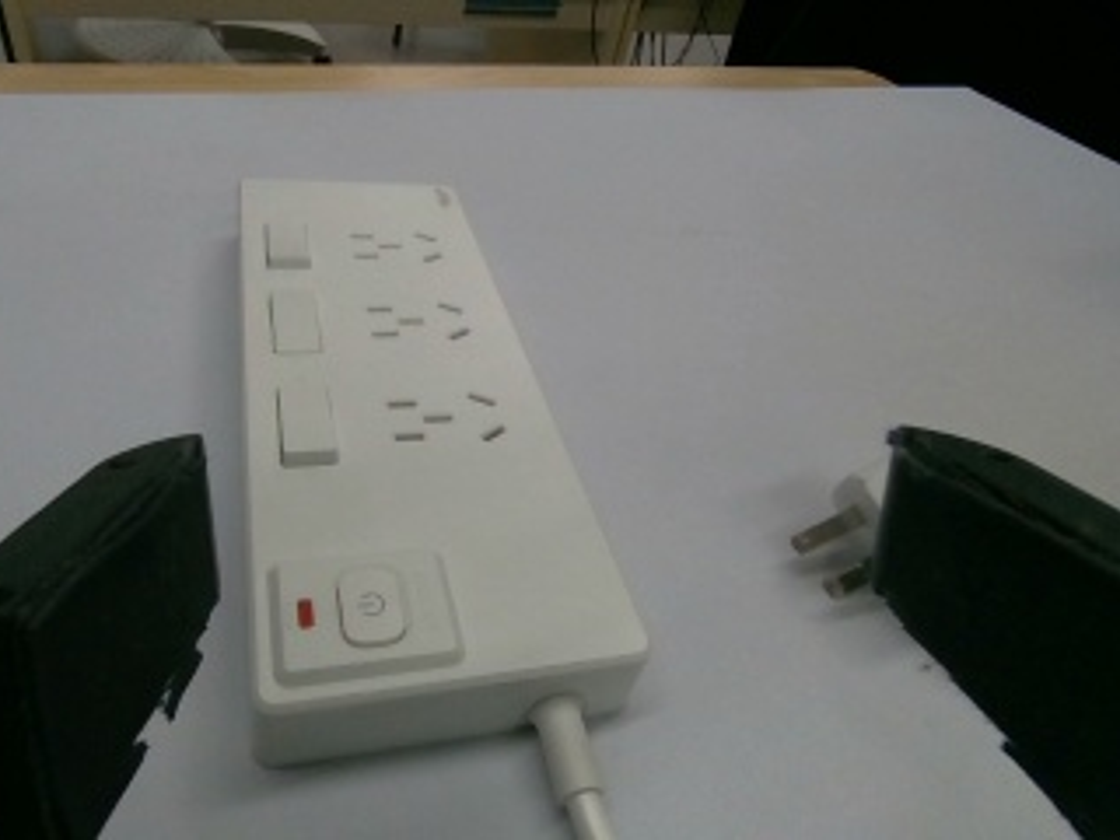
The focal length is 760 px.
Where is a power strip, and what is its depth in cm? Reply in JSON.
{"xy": [442, 610], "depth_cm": 16.3}
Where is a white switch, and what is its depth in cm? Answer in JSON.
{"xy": [369, 593], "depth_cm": 16.3}
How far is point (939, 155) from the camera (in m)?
0.51
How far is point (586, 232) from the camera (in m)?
0.35
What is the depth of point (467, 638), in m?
0.16
